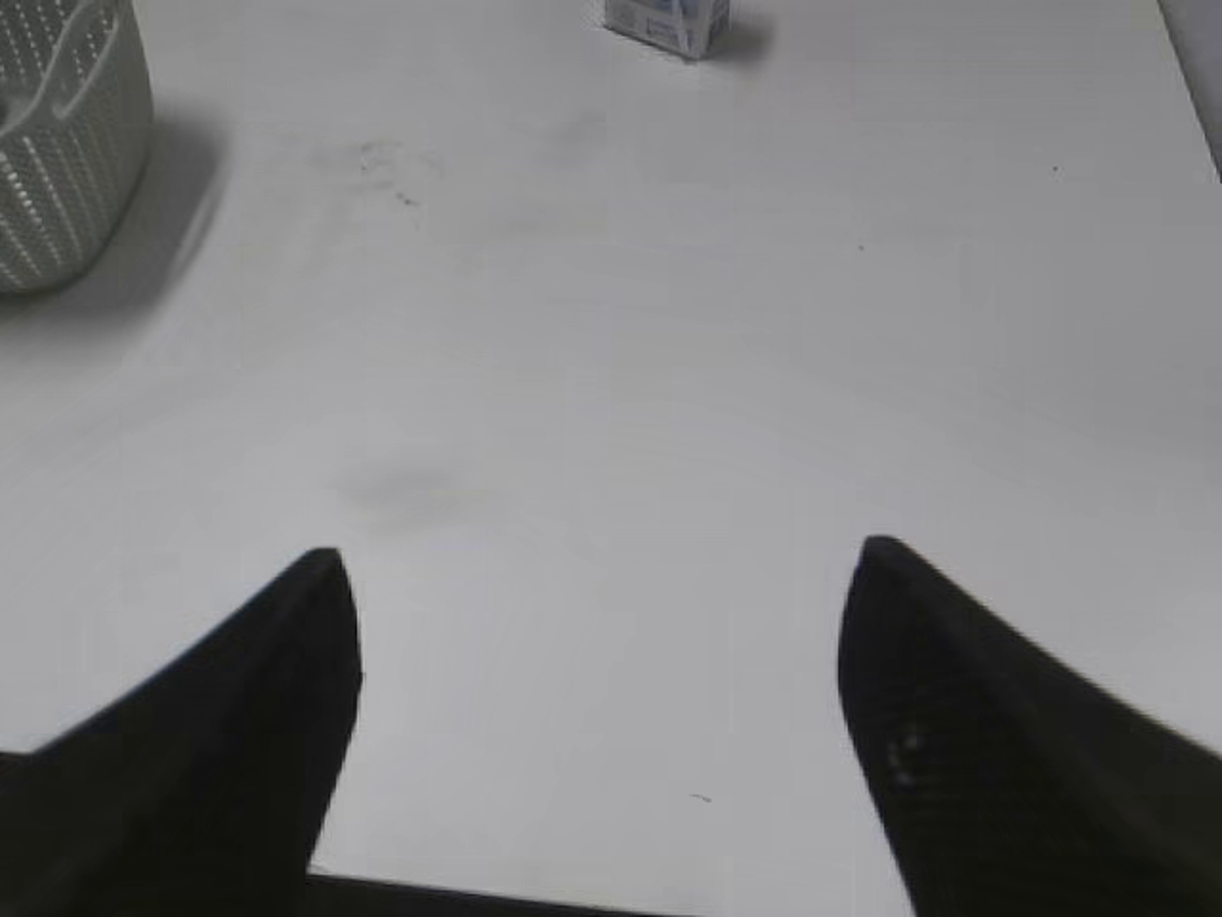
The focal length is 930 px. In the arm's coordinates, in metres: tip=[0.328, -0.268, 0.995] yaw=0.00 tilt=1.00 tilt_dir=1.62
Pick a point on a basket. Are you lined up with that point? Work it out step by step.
Basket: pixel (67, 153)
Going straight down, the gripper lands at: (642, 863)
Offset right in the image ≈ -0.213 m
Offset up in the image ≈ 0.245 m
Image right, in the arm's axes = (cos(yaw), sin(yaw)) = (cos(0.00), sin(0.00)) = (1.000, 0.000)
Image up, in the arm's axes = (-sin(yaw), cos(yaw)) = (0.000, 1.000)
Move = offset right × image right + offset up × image up = -0.213 × (1.000, 0.000) + 0.245 × (0.000, 1.000) = (-0.213, 0.245) m
Target = tip + move = (0.328, -0.268) + (-0.213, 0.245) = (0.115, -0.023) m
Length of the move = √((-0.213)² + 0.245²) = 0.325 m
Lined up (within 0.02 m)? 0.325 ≥ 0.02, so no
